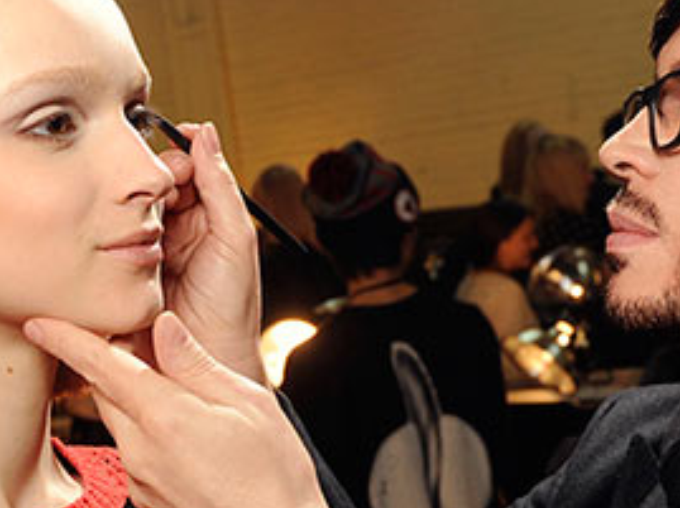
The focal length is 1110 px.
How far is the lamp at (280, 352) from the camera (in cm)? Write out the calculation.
Opposite edges: (312, 322), (270, 383)
Actual span: about 19.8 cm
Span in the image = sqrt((312 - 270)^2 + (383 - 322)^2) = 74 px
Depth = focal length * actual span / span in the image = 1110 * 19.8 / 74 = 297.0 cm
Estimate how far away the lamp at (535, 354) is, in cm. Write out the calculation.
Opposite edges: (560, 320), (560, 396)
Actual span: about 26.3 cm
Span in the image = 396 - 320 = 76 px
Depth = focal length * actual span / span in the image = 1110 * 26.3 / 76 = 384.1 cm
